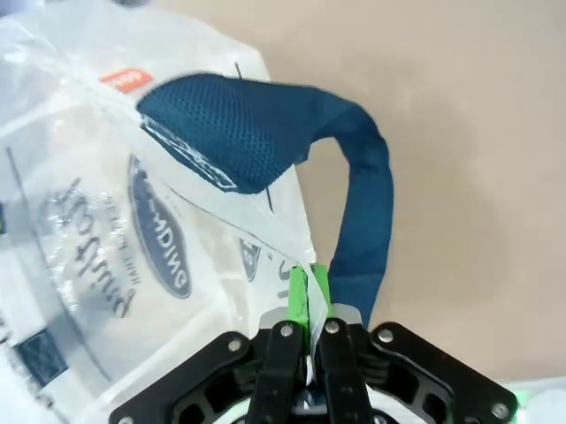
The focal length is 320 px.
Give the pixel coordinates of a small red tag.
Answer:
[125,79]

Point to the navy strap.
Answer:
(354, 195)

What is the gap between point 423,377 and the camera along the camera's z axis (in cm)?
8.6
